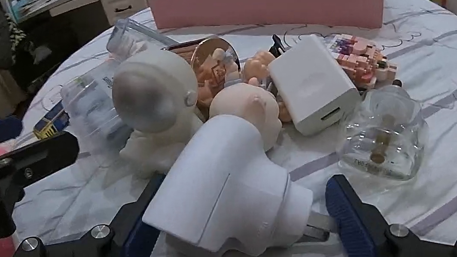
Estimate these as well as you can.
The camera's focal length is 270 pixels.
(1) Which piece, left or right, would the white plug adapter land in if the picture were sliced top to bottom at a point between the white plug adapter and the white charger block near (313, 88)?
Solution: left
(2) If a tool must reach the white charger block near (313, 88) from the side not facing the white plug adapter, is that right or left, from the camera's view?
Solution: right
